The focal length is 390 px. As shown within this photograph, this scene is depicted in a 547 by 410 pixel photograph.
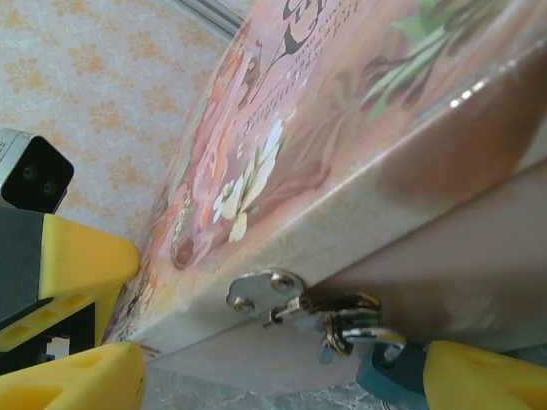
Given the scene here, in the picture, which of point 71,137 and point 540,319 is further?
point 71,137

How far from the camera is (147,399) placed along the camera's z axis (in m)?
0.357

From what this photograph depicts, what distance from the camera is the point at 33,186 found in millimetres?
225

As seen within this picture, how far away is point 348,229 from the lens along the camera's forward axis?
65 millimetres

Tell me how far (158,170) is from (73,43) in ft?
0.785

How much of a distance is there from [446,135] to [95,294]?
153 mm

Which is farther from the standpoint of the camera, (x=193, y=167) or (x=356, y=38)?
(x=193, y=167)

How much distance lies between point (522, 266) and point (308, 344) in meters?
0.066

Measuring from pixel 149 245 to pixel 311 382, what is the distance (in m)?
0.089

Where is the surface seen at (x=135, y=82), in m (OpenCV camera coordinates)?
(-0.236, -0.209, 0.676)

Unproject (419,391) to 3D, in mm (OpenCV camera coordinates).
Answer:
(39, 50, 101)

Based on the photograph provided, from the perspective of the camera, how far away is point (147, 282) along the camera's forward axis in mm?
144

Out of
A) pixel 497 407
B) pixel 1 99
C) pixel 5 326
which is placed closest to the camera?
pixel 497 407

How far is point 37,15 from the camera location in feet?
2.026

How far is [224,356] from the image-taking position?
130mm

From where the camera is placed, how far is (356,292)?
0.272 ft

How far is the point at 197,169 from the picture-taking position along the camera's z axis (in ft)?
0.511
